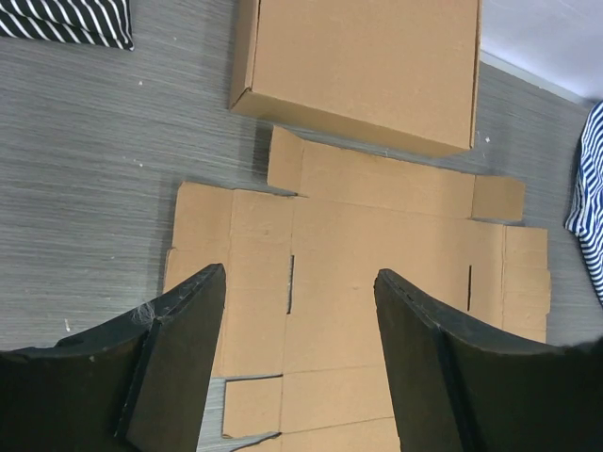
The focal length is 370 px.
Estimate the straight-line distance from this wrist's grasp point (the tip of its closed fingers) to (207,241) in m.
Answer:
0.21

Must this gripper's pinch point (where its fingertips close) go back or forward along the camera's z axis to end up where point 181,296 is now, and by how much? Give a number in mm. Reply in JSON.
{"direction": "back", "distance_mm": 41}

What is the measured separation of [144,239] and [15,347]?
0.12 metres

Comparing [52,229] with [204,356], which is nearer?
[204,356]

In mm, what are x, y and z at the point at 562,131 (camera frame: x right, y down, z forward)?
(410, -152, 575)

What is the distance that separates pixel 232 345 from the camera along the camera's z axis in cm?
35.1

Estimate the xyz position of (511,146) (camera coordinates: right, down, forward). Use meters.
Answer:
(0.299, -0.116, 0.523)

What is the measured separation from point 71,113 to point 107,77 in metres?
0.04

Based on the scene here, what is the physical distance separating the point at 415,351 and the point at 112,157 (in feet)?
0.99

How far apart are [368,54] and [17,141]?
30.9 cm

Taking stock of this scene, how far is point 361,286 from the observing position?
0.41m

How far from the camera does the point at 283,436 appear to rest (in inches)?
14.60

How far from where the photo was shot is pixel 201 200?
339 mm

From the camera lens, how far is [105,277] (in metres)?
0.31

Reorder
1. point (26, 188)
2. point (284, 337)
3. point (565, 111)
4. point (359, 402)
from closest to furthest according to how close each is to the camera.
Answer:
1. point (26, 188)
2. point (284, 337)
3. point (359, 402)
4. point (565, 111)

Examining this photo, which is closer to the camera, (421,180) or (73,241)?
(73,241)

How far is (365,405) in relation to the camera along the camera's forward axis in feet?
1.35

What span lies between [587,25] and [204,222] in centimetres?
52.3

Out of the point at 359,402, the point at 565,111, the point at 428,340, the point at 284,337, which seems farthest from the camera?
the point at 565,111

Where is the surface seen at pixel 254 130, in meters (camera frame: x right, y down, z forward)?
(-0.047, -0.096, 0.364)

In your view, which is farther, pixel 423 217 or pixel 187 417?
pixel 423 217

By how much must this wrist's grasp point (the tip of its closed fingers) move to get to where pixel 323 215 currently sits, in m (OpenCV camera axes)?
(0.025, -0.030, 0.245)

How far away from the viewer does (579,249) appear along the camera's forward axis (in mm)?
589

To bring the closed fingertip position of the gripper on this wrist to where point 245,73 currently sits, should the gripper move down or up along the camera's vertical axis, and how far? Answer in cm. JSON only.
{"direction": "up", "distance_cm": 14.3}

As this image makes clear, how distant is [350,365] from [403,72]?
12.32 inches

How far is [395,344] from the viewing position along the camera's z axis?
11.6 centimetres

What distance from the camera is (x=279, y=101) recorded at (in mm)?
316
